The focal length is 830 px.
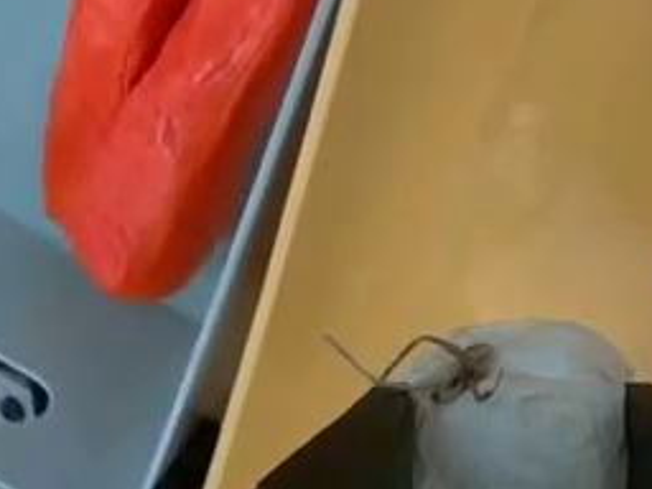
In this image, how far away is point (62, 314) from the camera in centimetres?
25.1

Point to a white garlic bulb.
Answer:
(508, 485)

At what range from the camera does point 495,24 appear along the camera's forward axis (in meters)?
0.195

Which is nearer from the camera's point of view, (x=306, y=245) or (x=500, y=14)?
(x=306, y=245)

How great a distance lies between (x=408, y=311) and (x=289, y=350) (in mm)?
70

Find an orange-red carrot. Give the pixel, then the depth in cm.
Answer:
(197, 26), 19.9 cm

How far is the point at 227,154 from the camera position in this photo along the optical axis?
0.700ft

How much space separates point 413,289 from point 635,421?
14.1cm

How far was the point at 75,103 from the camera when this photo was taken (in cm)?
22.4

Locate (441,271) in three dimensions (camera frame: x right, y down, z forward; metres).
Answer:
(0.033, 0.008, 0.229)

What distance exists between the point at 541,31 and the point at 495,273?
0.066 m

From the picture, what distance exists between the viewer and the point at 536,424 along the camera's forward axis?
9.3 centimetres

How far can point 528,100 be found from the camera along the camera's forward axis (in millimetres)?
203

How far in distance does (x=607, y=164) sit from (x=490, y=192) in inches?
1.24

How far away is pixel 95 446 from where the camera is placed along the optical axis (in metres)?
0.218

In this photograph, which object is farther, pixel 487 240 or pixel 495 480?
pixel 487 240

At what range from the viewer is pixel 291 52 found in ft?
0.657

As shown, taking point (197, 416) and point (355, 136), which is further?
point (197, 416)

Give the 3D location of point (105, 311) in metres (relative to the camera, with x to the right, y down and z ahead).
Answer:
(-0.064, 0.020, 0.256)
